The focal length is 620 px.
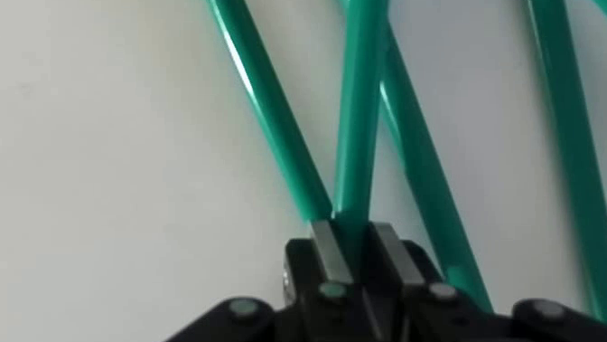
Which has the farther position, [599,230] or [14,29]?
[599,230]

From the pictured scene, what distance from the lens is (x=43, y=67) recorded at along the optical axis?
15.8cm

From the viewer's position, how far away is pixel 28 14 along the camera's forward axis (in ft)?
0.506

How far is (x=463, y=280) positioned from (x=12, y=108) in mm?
130

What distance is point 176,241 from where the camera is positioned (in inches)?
6.89

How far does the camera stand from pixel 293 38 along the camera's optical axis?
161 mm

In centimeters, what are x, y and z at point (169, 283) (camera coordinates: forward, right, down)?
(17.8, -4.0, 3.3)

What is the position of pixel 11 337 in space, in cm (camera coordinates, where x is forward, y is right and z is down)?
(18.0, -9.0, 5.1)

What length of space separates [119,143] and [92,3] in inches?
1.47

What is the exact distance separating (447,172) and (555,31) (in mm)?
44

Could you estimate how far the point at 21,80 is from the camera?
0.158 m

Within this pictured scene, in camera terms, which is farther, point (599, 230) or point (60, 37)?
point (599, 230)

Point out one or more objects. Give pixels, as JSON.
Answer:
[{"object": "green hanger", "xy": [364, 61]}]

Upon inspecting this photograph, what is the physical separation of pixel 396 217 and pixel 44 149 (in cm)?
10.1

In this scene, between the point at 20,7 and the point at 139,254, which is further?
the point at 139,254

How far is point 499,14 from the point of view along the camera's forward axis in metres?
0.166

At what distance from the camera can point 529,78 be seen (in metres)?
0.171

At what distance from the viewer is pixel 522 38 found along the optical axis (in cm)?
16.8
